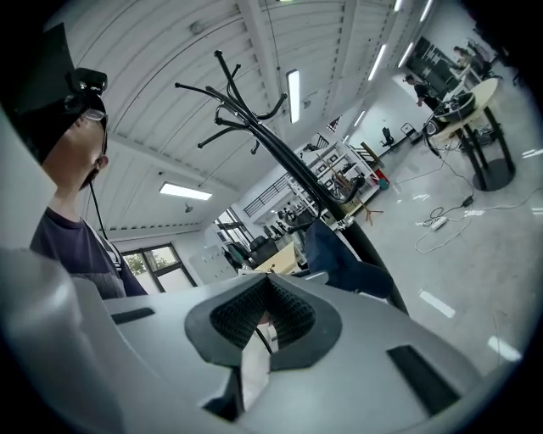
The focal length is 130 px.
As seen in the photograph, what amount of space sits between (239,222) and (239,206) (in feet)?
2.158

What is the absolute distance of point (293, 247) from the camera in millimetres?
1675

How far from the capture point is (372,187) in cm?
328.3

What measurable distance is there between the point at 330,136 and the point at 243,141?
9.858 ft

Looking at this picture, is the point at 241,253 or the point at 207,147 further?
the point at 241,253

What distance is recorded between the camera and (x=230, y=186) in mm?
3748

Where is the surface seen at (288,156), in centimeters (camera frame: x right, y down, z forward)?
(5.4, -16.0, 33.8)

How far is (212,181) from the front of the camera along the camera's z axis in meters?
2.788

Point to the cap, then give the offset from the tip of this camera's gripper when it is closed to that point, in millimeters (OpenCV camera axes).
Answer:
[344,258], offset (194, 60, 181)

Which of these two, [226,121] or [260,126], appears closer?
[226,121]

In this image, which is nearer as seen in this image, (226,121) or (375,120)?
(226,121)

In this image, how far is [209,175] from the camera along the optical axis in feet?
8.989

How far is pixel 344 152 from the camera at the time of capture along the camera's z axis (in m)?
3.503

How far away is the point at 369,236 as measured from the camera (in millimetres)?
1889

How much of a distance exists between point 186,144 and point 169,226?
263.1 centimetres

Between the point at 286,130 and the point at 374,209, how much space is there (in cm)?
302.5

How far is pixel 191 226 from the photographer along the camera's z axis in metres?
4.051

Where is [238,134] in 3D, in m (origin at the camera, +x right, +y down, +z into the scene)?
(-0.615, -1.604, 2.317)
